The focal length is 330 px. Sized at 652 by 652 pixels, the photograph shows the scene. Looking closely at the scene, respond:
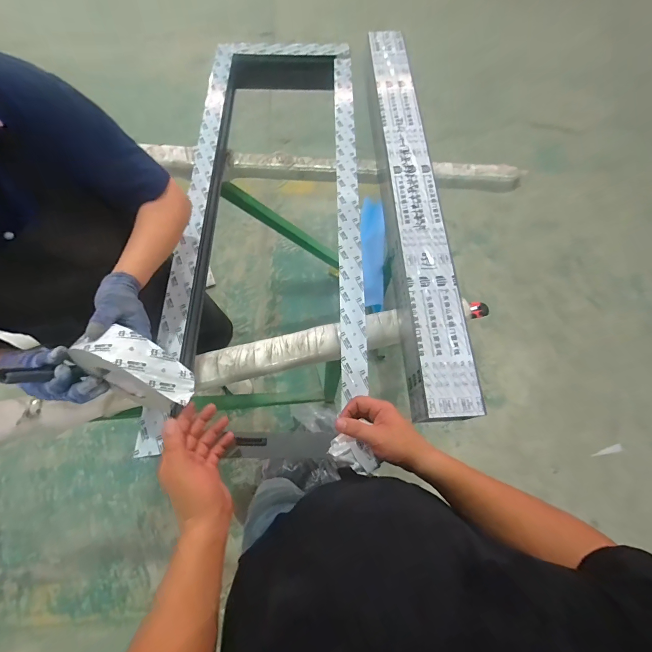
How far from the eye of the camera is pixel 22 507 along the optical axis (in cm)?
130.4

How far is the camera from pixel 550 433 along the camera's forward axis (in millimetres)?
1422

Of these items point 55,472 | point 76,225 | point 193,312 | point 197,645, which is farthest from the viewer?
point 55,472

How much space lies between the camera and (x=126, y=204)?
21.52 inches

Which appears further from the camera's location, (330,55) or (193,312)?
(330,55)

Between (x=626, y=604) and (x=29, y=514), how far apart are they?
5.984 feet

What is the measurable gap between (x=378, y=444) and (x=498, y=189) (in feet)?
2.847

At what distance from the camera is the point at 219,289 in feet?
5.491

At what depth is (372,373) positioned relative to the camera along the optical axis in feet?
5.038

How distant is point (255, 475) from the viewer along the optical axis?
4.484 feet

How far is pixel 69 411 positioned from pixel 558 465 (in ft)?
5.624

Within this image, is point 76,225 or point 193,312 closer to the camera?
point 76,225

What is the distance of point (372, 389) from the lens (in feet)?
5.023

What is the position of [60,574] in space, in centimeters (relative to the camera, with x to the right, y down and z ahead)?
(-98.5, 92.0, 121.9)

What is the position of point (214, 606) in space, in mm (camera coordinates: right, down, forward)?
(-128, 322, 377)

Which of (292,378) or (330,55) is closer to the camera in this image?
(330,55)

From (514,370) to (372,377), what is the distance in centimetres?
70.1

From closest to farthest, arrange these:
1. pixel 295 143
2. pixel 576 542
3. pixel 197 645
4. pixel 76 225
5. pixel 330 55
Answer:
1. pixel 197 645
2. pixel 576 542
3. pixel 76 225
4. pixel 330 55
5. pixel 295 143

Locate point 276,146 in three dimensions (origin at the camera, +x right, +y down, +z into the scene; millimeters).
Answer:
(-330, -1202, 2203)

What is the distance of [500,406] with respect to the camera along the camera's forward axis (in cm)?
146.2

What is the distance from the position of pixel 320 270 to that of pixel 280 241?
276 mm

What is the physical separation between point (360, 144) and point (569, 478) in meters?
2.243

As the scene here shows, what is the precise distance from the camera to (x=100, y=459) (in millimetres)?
1369
